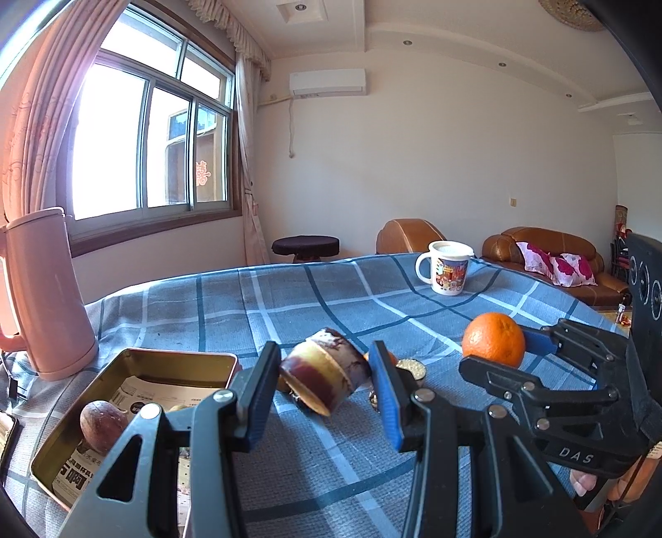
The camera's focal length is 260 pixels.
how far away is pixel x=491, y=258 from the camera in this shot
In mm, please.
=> 2120 mm
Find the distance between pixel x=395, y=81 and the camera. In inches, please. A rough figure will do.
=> 77 in
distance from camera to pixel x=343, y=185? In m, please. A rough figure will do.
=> 2.39 m
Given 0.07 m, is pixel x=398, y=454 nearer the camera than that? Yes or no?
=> no
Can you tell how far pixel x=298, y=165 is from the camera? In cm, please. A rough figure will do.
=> 238 cm
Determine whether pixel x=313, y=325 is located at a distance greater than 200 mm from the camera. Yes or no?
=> yes
